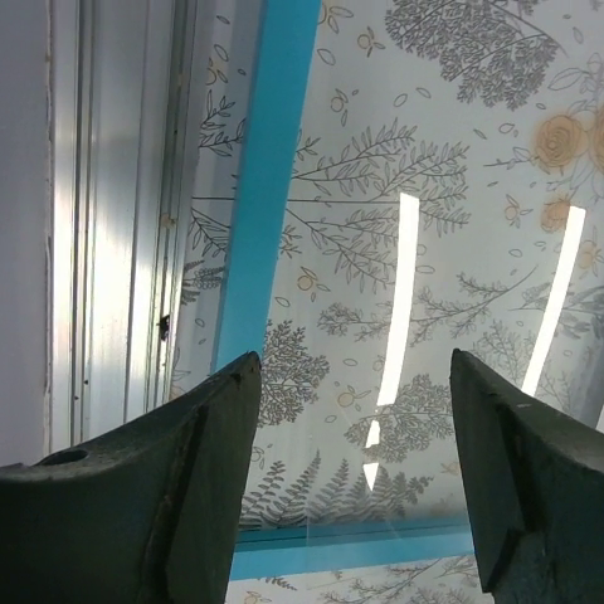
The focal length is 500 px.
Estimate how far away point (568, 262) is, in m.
0.290
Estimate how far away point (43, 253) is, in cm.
20.8
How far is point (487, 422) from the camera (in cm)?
10.6
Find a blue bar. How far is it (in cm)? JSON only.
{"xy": [286, 22], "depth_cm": 19.5}
